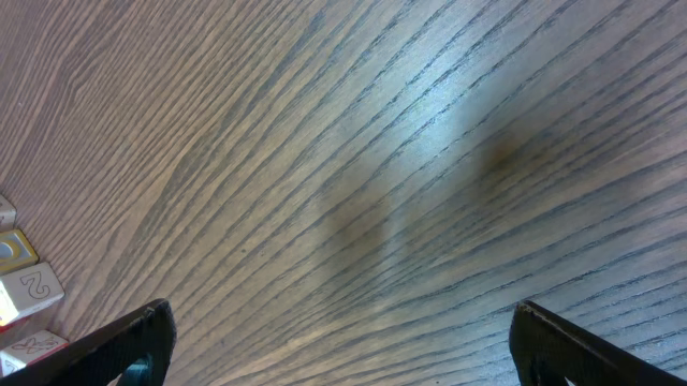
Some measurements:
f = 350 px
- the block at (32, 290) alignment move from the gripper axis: left by 224 mm, down by 98 mm
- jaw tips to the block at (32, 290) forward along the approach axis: 125 mm
